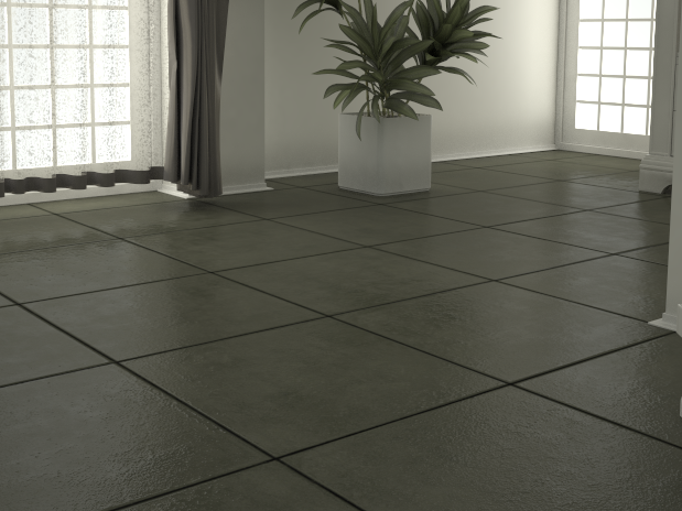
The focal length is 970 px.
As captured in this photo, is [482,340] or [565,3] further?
[565,3]

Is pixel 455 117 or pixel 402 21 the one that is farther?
pixel 455 117

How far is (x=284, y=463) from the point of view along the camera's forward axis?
1673 mm

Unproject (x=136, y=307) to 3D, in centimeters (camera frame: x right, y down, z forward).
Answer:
(-54, 14, 258)

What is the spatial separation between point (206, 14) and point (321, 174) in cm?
136

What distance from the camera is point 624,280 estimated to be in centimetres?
290

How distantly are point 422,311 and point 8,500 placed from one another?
1277mm

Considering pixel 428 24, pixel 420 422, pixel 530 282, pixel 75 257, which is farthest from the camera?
pixel 428 24

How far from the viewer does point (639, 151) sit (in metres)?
5.75

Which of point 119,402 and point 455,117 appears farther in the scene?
point 455,117

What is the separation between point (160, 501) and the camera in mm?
1538

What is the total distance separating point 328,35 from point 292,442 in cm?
354

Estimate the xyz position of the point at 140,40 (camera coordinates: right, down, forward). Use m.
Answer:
(-0.82, -0.88, 3.91)

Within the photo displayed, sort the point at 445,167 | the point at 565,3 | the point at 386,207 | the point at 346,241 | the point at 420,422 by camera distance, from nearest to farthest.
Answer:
the point at 420,422, the point at 346,241, the point at 386,207, the point at 445,167, the point at 565,3

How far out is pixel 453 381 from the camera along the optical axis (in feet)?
6.75

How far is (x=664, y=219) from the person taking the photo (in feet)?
12.7

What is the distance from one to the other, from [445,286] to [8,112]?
1.93 metres

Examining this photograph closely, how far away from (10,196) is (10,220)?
1.15ft

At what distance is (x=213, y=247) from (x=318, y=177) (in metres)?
1.68

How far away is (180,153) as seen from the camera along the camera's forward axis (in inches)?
156

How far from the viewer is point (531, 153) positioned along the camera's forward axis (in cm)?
601

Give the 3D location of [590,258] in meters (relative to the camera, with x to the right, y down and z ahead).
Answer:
(0.81, 0.01, 3.18)

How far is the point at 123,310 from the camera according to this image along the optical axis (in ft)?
8.40
